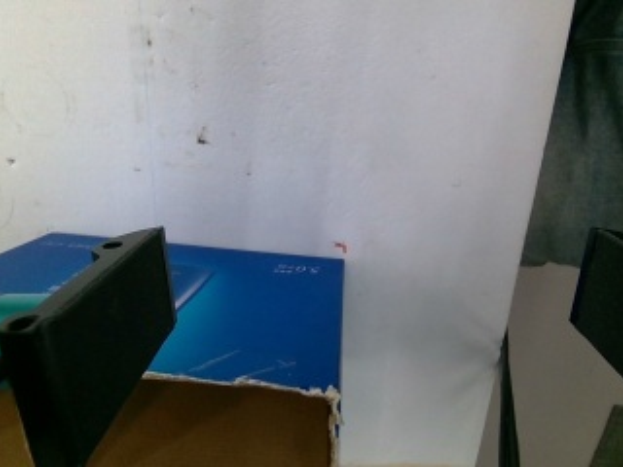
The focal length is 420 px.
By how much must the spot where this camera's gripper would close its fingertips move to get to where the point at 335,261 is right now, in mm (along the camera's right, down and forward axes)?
(4, 15, 228)

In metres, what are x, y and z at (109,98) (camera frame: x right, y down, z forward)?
(-0.150, -0.101, 0.323)

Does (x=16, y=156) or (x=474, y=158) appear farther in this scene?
(x=16, y=156)

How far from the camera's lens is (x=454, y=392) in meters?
0.38

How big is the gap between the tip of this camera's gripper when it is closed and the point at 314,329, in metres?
0.14

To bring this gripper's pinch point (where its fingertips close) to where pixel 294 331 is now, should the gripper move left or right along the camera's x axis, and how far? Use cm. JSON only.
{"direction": "left", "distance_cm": 2.5}

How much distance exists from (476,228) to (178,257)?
0.23 meters

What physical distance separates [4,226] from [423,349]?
1.217 ft

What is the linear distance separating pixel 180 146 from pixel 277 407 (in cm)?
20.8

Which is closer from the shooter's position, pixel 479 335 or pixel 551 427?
pixel 479 335

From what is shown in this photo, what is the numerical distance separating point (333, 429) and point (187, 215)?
21.2cm

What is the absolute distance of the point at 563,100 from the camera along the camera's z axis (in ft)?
1.27

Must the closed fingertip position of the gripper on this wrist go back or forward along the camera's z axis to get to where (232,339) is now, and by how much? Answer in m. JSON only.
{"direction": "forward", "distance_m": 0.115}

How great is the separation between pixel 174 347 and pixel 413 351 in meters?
0.23

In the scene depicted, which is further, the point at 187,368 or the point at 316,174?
the point at 316,174

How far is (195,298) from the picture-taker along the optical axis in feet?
0.88

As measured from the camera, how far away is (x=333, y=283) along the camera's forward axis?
0.989ft

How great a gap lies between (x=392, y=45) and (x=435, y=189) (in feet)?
0.36

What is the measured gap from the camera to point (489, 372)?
1.218ft

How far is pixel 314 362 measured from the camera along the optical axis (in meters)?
0.21

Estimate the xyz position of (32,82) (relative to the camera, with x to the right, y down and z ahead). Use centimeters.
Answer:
(-20.8, -11.3, 32.6)

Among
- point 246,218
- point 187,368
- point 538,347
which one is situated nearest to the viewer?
point 187,368

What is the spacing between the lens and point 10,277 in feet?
0.92

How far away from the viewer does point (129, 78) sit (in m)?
0.32

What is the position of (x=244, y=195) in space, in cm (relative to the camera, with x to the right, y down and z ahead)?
(-5.2, -3.0, 33.8)

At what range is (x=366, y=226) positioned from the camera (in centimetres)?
33.7

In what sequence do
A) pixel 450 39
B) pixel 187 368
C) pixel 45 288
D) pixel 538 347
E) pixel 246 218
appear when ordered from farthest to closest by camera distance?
pixel 538 347, pixel 246 218, pixel 450 39, pixel 45 288, pixel 187 368
